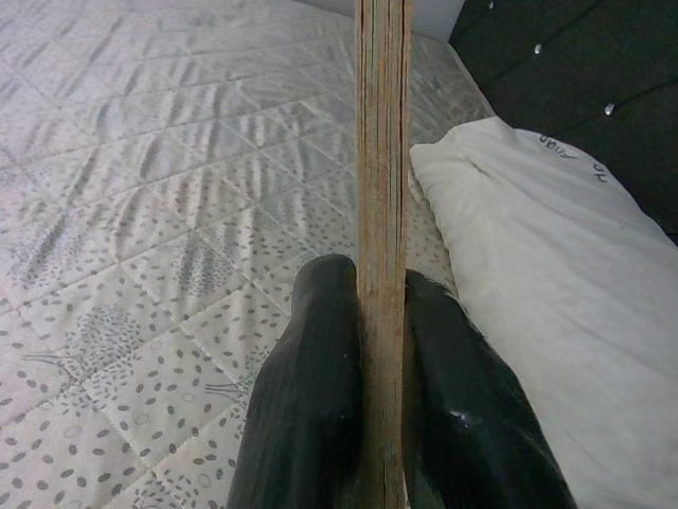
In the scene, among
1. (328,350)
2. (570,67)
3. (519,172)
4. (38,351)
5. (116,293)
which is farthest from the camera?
(570,67)

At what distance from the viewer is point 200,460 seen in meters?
0.36

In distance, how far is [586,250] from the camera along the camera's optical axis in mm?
474

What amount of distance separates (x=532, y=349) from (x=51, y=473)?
0.43 m

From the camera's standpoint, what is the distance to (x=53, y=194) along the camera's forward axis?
1.588 ft

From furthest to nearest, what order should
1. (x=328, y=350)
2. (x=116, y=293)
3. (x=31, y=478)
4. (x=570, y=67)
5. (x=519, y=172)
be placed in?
(x=570, y=67)
(x=519, y=172)
(x=116, y=293)
(x=31, y=478)
(x=328, y=350)

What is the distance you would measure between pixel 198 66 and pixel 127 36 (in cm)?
13.4

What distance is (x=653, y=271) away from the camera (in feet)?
1.53

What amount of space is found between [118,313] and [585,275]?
48.2 cm

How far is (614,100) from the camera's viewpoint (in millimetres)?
729

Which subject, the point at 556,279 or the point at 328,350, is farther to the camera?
the point at 556,279

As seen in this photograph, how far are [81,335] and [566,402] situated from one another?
0.45m

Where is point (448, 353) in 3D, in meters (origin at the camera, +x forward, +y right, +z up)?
(0.065, 0.016, -0.015)

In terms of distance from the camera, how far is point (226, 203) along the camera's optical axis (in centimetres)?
56.2

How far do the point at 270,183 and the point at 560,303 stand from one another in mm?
405

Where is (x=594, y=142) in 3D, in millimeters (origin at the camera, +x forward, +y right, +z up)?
(758, 452, 202)

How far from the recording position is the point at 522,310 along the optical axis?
44.5 cm

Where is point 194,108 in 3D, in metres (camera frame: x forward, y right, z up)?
(0.676, -0.236, 0.234)

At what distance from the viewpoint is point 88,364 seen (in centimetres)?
38.0

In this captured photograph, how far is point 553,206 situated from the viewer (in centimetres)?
52.2

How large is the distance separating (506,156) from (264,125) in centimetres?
38.7

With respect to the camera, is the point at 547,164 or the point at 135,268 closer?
the point at 135,268

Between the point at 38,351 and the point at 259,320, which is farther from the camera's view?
the point at 259,320
